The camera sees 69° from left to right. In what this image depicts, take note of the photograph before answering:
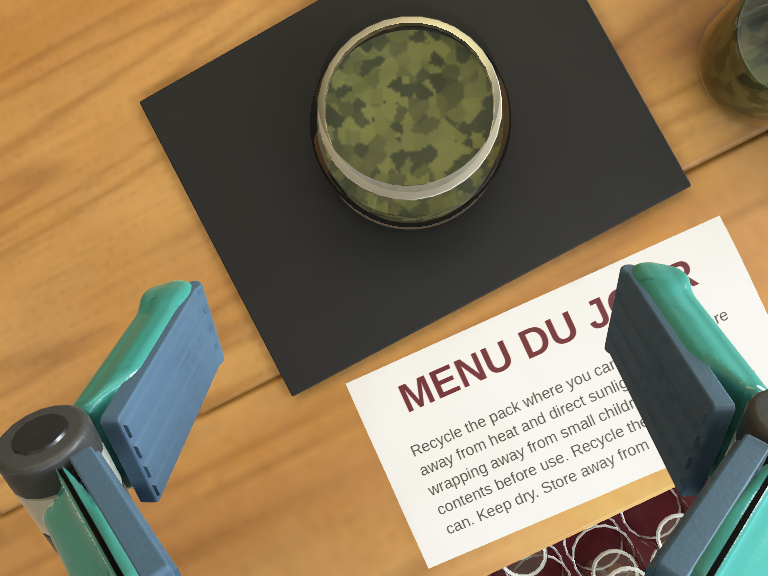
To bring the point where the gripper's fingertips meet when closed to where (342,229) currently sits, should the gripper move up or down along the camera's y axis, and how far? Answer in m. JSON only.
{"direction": "up", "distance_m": 0.035}

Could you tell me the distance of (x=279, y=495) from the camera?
281mm

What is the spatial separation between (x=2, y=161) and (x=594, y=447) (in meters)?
0.34

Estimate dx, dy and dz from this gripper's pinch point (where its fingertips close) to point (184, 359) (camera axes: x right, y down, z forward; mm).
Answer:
(-49, 10, -15)

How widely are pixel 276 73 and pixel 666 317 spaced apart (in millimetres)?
233

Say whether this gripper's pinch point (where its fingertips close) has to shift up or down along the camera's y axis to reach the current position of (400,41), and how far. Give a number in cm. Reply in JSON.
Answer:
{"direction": "up", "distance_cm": 11.5}

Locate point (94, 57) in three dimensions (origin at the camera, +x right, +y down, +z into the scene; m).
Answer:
(-0.151, -0.120, 0.291)

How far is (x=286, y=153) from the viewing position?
279mm

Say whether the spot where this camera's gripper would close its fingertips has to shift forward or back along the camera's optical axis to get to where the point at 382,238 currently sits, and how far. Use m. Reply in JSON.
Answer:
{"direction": "forward", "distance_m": 0.140}

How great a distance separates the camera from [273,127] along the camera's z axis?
11.03 inches

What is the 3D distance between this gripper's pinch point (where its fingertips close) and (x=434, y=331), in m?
0.14

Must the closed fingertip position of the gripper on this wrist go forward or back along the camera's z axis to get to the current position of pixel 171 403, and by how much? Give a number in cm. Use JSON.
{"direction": "back", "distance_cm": 2.0}

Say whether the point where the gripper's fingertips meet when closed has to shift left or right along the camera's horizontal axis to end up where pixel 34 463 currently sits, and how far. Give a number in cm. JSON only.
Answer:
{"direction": "left", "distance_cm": 6.1}

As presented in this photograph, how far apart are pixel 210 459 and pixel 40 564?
106 millimetres

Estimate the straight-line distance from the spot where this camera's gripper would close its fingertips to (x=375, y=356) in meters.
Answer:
0.15

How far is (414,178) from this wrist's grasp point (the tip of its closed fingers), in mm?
121

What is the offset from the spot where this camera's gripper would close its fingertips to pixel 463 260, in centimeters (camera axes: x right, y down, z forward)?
(3.3, -1.9, 13.7)

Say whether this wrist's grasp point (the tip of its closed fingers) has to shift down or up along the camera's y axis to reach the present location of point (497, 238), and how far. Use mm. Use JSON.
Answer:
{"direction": "up", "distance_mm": 30}

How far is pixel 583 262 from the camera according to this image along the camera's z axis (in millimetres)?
273

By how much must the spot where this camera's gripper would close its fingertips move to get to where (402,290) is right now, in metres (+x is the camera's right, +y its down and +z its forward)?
(0.003, -0.005, 0.139)
